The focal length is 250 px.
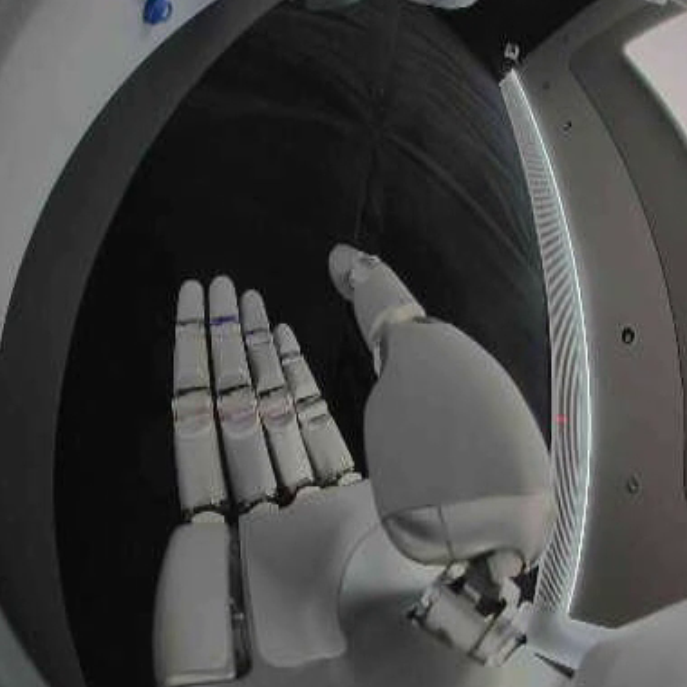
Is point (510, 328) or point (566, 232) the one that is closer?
point (510, 328)

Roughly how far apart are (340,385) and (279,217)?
36.8cm

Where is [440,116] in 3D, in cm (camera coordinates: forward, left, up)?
(91.6, -44.7, 87.4)

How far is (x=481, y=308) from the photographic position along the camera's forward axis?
79.8 cm

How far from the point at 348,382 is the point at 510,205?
3.797ft

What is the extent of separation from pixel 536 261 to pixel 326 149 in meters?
1.150

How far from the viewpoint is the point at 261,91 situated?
58.9cm

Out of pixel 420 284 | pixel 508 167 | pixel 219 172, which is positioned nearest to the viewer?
pixel 219 172

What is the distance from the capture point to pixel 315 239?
60.7cm

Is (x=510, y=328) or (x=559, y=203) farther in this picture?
(x=559, y=203)

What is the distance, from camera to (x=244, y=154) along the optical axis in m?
0.552

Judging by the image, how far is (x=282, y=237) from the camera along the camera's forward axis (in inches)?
22.62

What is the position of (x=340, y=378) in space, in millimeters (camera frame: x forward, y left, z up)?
(581, 7, -68)

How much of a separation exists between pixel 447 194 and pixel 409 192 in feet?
0.647

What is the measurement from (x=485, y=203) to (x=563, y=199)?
981mm

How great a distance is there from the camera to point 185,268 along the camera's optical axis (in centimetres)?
46.0

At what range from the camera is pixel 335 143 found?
0.669m

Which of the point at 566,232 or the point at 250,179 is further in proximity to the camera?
the point at 566,232

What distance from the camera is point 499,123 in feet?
3.943

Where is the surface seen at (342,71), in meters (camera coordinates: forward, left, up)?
(0.735, 0.021, 0.858)

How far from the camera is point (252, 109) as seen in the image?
1.871ft

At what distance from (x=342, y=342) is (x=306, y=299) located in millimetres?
122

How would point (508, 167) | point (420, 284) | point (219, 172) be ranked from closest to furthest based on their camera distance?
point (219, 172)
point (420, 284)
point (508, 167)
